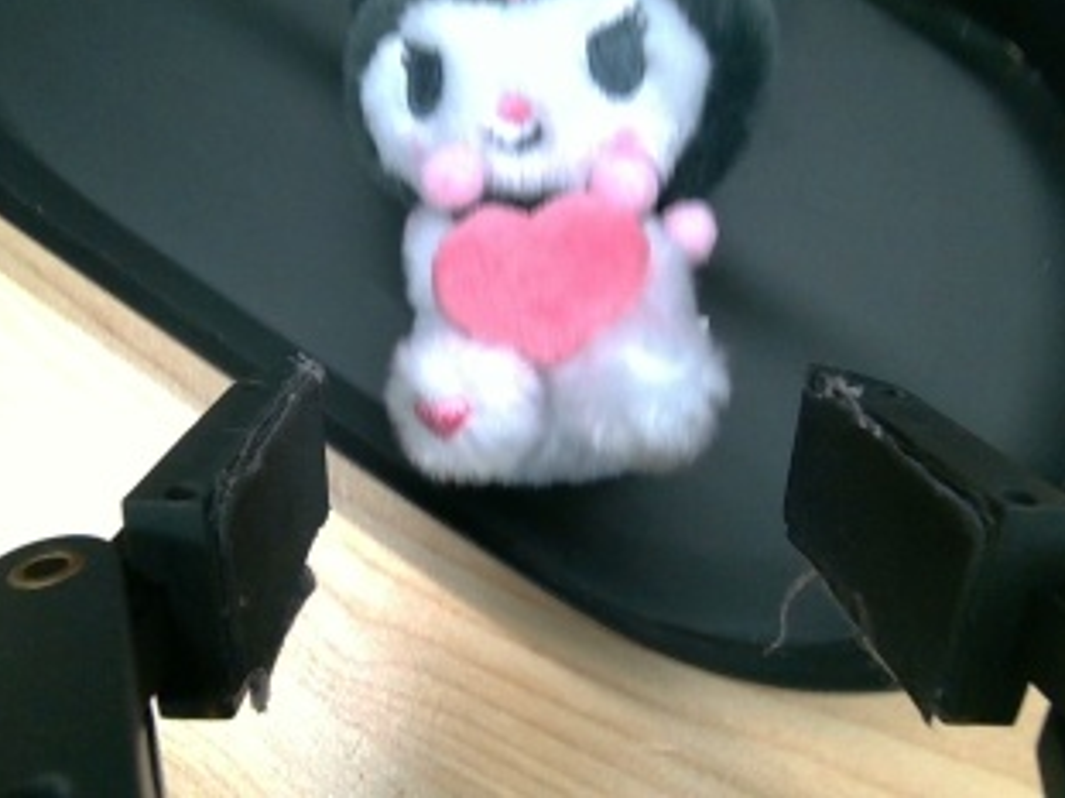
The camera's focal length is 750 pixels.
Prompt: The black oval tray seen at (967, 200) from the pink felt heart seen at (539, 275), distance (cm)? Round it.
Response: 11 cm

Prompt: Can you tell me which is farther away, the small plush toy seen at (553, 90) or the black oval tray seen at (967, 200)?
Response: the black oval tray

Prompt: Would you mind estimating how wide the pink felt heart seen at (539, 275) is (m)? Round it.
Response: 0.03 m

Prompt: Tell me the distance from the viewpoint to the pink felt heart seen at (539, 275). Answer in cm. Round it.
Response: 11 cm

